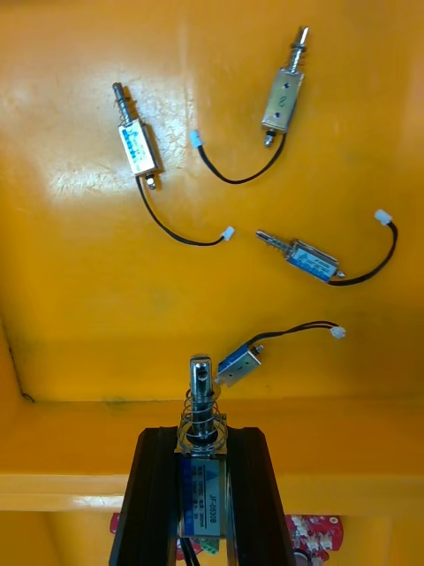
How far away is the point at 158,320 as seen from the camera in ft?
0.808

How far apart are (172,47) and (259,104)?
59 mm

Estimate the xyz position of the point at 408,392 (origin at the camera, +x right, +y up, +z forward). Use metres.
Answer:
(0.146, -0.084, 0.245)

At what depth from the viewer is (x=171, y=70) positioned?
0.653 feet

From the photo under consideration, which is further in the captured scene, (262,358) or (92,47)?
(262,358)

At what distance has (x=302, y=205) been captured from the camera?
215 mm

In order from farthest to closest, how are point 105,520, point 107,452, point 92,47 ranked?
1. point 105,520
2. point 107,452
3. point 92,47

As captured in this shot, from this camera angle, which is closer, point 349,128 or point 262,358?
point 349,128

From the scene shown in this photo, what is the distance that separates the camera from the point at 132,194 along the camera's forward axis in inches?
8.72

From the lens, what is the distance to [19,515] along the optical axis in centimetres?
28.2

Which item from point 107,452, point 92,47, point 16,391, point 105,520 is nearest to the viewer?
point 92,47

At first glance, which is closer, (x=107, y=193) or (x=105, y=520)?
(x=107, y=193)

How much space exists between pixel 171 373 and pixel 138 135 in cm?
16.5

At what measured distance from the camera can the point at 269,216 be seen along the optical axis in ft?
0.717

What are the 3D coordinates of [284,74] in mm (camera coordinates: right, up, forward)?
(43, 106, 183)

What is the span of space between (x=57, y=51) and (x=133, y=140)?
2.75 inches

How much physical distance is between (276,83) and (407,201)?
0.106 m

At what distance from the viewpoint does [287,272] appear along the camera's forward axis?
0.228m

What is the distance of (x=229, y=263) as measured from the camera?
0.230 meters

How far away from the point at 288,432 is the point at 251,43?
0.237 meters

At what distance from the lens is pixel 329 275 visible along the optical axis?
20.9cm

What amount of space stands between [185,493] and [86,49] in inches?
8.93

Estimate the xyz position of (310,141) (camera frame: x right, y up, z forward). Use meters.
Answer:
(0.063, 0.079, 0.204)
